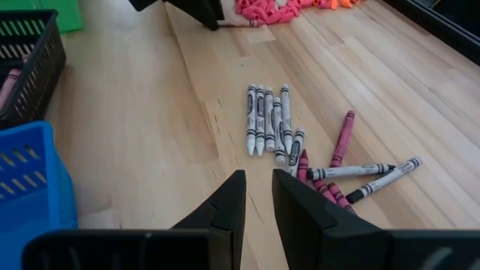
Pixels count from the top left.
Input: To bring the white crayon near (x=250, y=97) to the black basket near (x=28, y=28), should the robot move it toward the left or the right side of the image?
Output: Left.
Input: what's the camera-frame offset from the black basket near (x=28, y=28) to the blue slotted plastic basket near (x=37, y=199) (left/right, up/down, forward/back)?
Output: 69 mm to the right, 163 mm down, 72 mm back.
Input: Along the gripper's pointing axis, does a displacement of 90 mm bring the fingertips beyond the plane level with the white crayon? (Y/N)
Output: N.
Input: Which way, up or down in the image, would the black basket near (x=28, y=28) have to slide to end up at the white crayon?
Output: Down.
